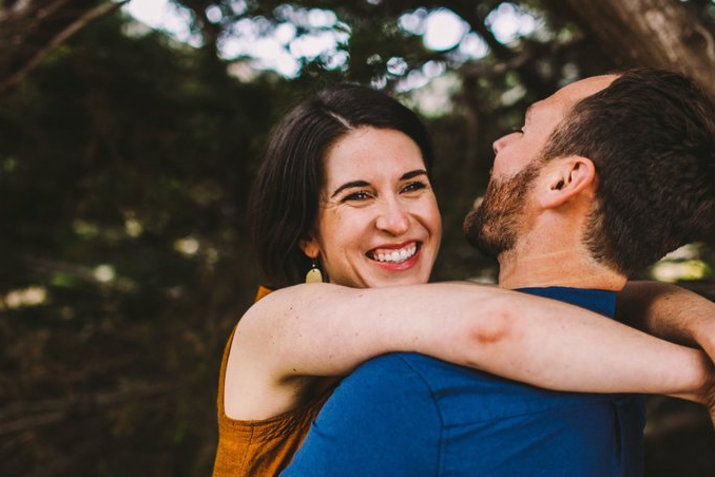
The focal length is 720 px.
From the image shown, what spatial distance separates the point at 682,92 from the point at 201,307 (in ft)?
11.3

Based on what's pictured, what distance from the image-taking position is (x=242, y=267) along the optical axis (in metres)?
4.48

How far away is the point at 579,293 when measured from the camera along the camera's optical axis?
169 cm

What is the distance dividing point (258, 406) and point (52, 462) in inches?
165

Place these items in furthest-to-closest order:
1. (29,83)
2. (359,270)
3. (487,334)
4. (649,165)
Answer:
(29,83) > (359,270) > (649,165) > (487,334)

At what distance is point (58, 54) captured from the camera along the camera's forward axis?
463 centimetres

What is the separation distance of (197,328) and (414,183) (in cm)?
257

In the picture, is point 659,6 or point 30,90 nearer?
point 659,6

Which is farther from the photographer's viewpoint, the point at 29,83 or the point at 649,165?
the point at 29,83

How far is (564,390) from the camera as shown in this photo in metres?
1.45

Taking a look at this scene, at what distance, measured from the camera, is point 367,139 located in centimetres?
230

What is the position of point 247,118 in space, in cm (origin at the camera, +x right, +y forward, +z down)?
(-66, 441, -72)

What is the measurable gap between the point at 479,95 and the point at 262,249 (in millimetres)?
3205

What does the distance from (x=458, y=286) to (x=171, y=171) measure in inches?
146

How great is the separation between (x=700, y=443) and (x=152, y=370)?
16.1 feet

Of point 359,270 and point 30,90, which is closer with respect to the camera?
point 359,270

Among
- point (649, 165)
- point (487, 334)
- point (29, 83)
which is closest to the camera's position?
point (487, 334)

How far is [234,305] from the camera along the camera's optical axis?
433 centimetres

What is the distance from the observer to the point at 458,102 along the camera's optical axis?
5160mm

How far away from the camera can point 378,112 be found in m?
2.36

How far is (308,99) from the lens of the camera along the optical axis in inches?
96.0

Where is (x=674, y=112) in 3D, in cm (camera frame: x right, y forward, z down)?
(80, 178, -32)

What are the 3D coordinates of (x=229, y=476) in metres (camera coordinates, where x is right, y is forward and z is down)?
(-0.33, 1.87, 0.61)
